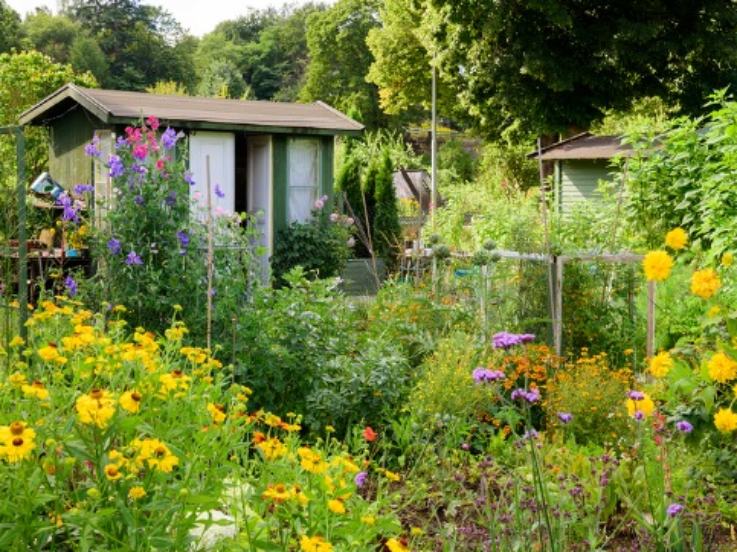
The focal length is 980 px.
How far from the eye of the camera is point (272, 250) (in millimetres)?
13724

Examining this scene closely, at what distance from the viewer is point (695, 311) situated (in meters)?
6.58

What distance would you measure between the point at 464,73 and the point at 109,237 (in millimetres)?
14950

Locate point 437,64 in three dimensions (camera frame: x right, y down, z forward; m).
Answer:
(1.44, -4.44, 20.55)

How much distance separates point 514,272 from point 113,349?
4.73 metres

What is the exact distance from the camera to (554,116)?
766 inches

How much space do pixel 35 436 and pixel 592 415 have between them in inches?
141

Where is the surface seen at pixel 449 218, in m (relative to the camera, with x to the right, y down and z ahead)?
(1.36, -0.96, 16.41)

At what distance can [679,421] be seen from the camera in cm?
323

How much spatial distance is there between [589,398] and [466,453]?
0.95m

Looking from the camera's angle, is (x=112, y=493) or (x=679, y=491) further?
(x=679, y=491)

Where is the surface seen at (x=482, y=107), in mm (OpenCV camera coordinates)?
(2372, -3494, 20237)

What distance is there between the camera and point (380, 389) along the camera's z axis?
208 inches

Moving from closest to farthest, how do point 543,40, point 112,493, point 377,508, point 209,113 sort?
point 112,493 → point 377,508 → point 209,113 → point 543,40

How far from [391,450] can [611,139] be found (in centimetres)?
1495

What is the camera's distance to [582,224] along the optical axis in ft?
32.0

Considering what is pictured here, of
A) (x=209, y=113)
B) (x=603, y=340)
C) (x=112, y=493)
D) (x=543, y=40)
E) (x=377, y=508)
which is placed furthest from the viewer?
(x=543, y=40)

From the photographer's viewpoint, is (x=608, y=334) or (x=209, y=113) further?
(x=209, y=113)

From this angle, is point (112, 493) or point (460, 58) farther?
point (460, 58)

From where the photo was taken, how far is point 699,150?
7426mm

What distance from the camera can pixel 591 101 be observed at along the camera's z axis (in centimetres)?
1926

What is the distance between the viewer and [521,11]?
1906cm

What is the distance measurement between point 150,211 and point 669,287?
11.7ft
